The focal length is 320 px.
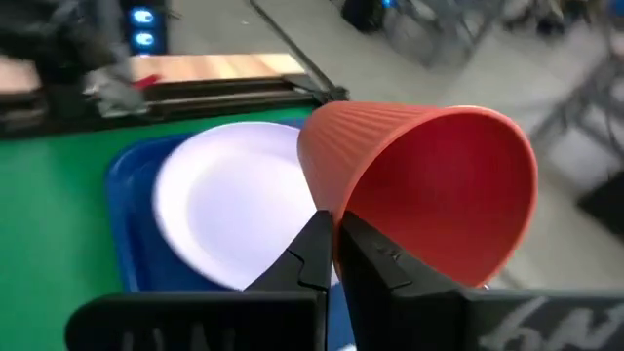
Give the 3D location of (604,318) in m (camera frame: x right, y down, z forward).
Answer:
(0.033, 0.016, 0.036)

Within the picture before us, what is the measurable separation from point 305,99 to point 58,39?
335mm

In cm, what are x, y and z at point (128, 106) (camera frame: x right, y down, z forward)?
(-24.6, -8.9, 42.4)

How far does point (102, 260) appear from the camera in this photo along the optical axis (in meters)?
0.304

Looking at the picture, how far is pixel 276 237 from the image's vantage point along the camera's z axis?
36.2cm

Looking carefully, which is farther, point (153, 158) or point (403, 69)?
point (403, 69)

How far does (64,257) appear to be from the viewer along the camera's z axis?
11.71 inches

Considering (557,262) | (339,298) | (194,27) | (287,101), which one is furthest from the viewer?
(194,27)

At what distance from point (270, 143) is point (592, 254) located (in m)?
2.151

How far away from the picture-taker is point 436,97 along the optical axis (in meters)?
2.378

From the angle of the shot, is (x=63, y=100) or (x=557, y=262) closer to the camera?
(x=63, y=100)

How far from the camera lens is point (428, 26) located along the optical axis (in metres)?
2.695

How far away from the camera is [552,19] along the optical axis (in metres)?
3.418

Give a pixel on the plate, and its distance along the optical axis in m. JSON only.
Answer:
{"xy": [229, 219], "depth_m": 0.365}

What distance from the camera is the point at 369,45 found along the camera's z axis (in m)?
2.733

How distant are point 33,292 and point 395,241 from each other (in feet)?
1.029

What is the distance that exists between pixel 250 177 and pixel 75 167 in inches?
7.90

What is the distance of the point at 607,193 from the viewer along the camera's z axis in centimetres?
194.1
